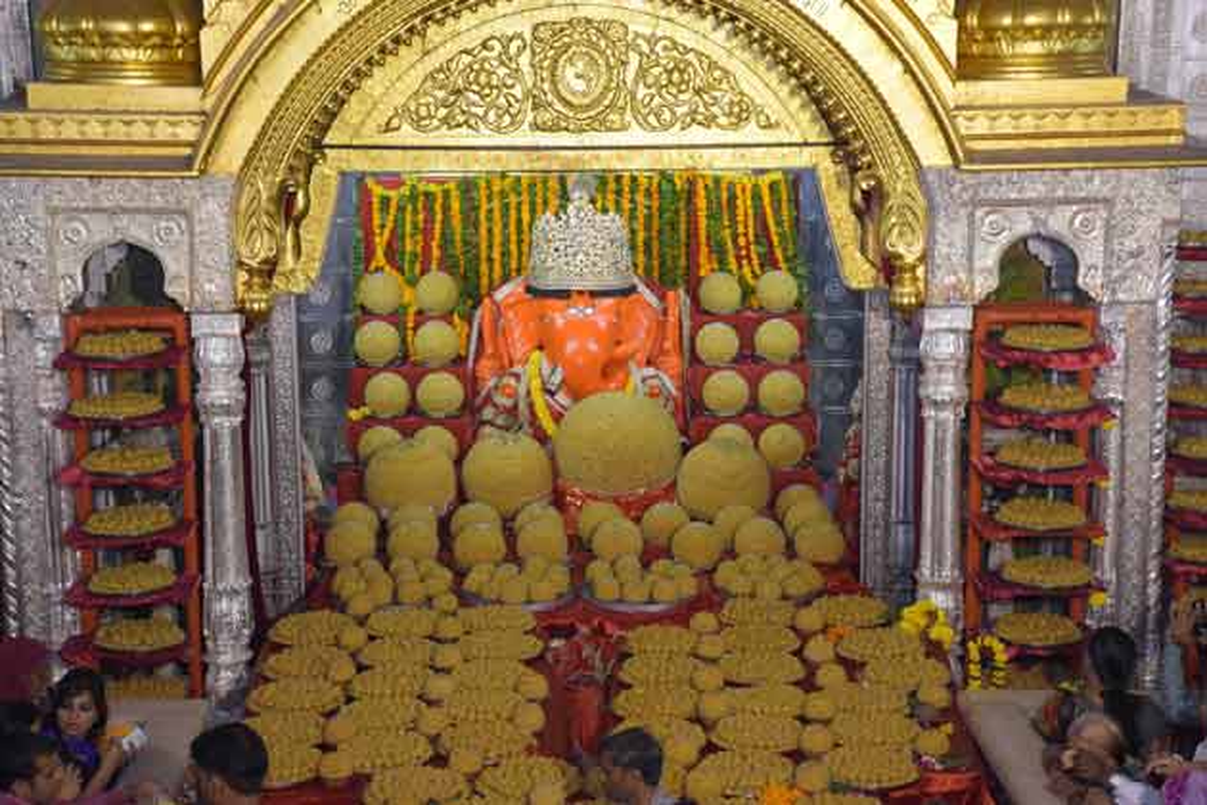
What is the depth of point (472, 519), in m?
8.711
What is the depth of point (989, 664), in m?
7.840
